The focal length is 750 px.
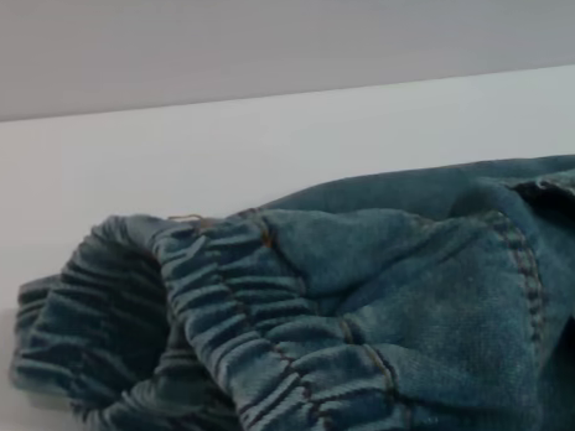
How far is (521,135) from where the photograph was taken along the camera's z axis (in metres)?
0.388

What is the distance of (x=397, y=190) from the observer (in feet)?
1.092

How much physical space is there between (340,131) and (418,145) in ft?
0.132

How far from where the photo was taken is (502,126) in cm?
39.3

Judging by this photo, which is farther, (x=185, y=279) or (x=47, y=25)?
(x=47, y=25)

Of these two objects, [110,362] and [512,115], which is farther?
[512,115]

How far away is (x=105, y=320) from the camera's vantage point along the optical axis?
269mm

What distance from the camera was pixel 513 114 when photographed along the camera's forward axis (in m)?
0.402

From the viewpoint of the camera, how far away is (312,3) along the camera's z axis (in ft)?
1.230

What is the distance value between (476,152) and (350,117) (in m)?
0.067

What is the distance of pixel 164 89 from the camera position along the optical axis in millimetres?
389

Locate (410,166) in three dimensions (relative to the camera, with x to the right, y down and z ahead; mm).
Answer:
(60, -24, 367)

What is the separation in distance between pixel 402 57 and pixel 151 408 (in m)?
0.245

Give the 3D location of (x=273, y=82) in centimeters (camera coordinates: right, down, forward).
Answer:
(-0.8, -7.1, 40.2)

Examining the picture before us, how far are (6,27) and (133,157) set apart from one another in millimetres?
81

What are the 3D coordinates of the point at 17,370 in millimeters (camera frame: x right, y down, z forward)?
(-92, 53, 262)

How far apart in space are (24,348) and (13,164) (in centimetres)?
12.2

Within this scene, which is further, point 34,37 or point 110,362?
point 34,37

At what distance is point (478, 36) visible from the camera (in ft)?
1.361

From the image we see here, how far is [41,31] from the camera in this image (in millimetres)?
351

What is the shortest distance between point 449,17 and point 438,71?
32 millimetres
